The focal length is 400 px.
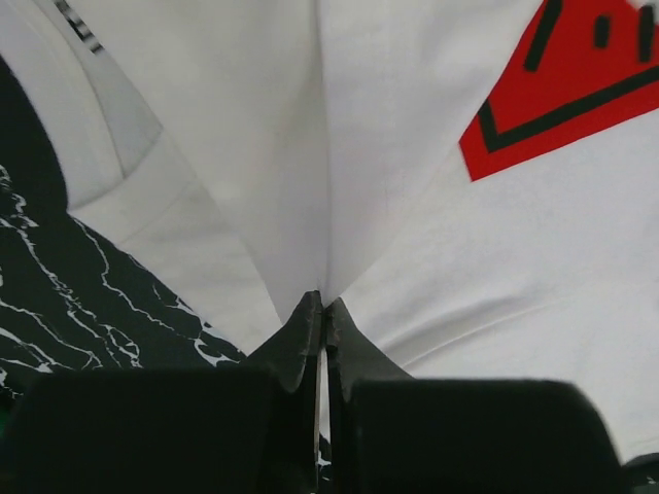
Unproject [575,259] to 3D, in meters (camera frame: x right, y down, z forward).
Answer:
(0.120, 0.004, 0.195)

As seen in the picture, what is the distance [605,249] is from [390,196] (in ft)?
0.358

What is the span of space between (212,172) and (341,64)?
0.248ft

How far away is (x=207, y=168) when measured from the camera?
0.185 metres

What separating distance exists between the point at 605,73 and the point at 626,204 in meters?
0.060

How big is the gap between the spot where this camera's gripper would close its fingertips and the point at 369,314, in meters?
0.073

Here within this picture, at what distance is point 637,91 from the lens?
0.530 feet

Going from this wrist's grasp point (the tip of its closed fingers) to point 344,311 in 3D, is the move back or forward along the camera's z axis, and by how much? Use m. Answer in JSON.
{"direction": "back", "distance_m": 0.028}

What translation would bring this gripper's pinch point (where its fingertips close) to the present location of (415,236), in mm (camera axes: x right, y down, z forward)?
(43, -26, 46)

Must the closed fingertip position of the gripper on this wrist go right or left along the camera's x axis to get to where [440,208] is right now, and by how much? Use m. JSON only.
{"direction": "right", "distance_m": 0.053}

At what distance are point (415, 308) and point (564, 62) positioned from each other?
0.422 ft

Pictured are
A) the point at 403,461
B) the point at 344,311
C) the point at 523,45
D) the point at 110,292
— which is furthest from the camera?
the point at 110,292

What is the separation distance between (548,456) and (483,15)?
0.533 feet

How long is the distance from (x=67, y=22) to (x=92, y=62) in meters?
0.016

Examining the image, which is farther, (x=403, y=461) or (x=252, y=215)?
(x=252, y=215)

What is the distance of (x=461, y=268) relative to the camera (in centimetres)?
20.1

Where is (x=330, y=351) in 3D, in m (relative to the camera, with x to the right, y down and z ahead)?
(0.000, 0.023, 0.091)

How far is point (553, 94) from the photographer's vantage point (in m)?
0.164

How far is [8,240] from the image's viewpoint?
0.210 meters

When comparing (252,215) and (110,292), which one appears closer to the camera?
(252,215)

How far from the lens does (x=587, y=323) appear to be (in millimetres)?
211

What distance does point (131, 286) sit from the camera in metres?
0.219

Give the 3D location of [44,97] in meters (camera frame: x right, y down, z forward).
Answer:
(-0.127, -0.068, 0.176)

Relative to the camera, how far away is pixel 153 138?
0.594 feet

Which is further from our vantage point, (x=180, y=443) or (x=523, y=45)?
(x=523, y=45)

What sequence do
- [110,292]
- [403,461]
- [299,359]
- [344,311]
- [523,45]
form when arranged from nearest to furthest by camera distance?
[403,461] < [299,359] < [344,311] < [523,45] < [110,292]

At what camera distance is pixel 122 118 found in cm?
17.8
